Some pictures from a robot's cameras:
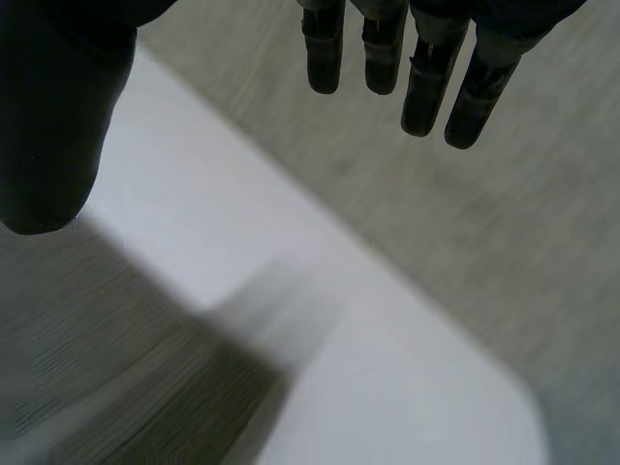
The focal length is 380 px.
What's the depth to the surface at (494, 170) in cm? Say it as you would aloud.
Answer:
Forty-nine centimetres
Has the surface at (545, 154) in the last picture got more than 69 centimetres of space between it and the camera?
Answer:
Nope
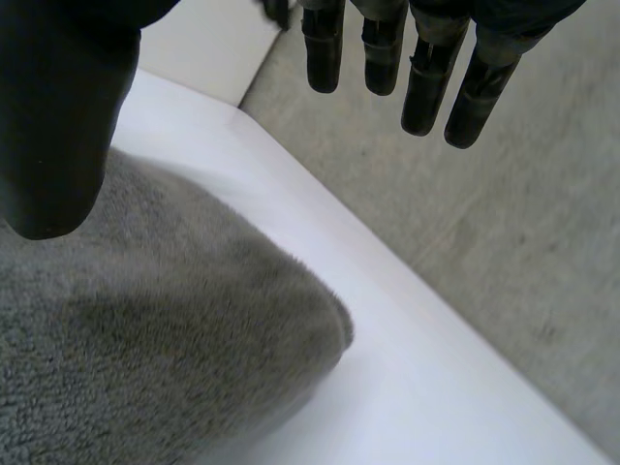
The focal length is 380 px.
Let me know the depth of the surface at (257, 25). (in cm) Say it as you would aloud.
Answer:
Eighty centimetres
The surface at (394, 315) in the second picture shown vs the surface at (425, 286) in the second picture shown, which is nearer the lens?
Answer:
The surface at (394, 315) in the second picture shown
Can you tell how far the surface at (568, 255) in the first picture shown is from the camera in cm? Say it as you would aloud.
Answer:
Forty-nine centimetres
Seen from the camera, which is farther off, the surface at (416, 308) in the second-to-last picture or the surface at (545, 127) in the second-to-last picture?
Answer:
The surface at (416, 308) in the second-to-last picture
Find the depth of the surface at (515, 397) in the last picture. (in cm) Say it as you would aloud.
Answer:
Forty-nine centimetres
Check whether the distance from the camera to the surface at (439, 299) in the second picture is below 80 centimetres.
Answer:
Yep
